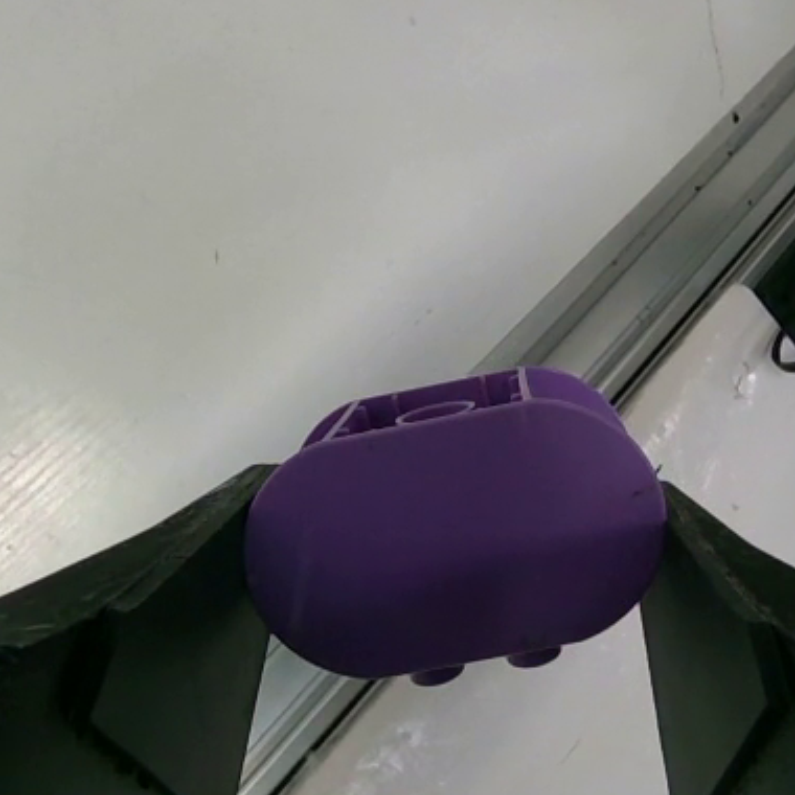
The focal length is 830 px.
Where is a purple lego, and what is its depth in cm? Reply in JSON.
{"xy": [452, 526], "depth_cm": 11.8}
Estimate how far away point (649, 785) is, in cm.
39.4
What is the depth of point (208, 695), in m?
0.107
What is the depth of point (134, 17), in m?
0.331
